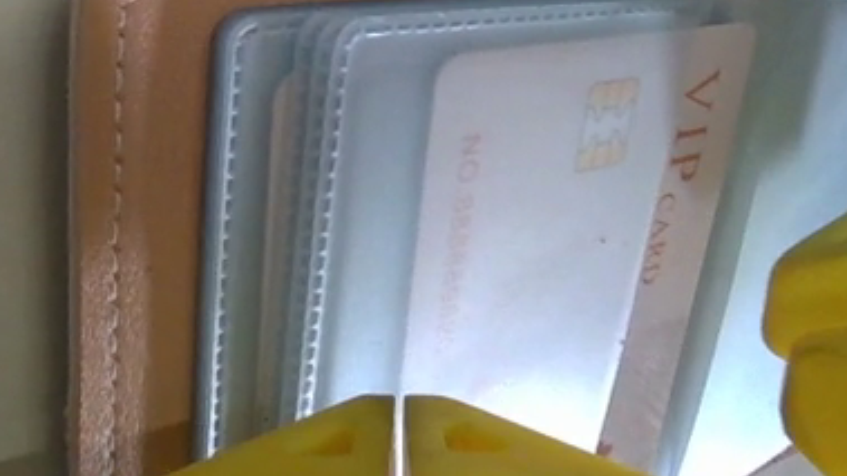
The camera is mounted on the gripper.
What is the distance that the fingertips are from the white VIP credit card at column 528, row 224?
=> Roughly 2.9 centimetres.
